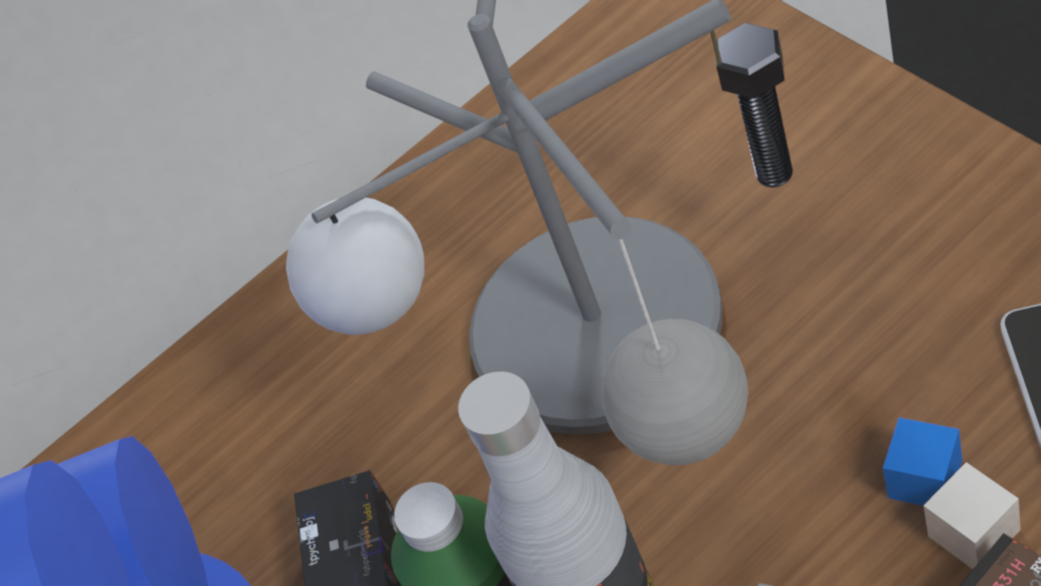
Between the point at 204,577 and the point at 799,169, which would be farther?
the point at 799,169

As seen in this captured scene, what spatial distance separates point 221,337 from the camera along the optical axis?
1059mm

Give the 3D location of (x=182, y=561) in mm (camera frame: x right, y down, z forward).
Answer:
(-164, 131, 829)

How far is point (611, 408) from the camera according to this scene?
0.765 m

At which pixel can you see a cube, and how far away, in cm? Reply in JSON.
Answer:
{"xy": [971, 514], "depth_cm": 82.4}

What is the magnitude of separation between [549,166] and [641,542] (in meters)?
0.278

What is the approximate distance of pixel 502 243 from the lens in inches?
41.16

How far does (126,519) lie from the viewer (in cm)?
76.7

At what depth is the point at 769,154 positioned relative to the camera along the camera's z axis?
2.892 feet

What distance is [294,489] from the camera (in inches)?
38.43

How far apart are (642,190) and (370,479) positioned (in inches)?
10.11

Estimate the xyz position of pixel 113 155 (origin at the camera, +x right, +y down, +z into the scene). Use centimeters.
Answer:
(-50.6, -17.1, 212.0)

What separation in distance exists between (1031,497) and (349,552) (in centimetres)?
35.0

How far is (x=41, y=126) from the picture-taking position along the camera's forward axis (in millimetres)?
2189

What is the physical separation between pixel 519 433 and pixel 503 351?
29.5 centimetres

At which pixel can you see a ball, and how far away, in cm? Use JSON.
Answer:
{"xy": [674, 392], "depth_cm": 74.5}

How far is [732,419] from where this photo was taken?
758 mm

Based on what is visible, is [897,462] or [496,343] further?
[496,343]

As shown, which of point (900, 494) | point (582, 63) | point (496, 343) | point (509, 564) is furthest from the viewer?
point (582, 63)
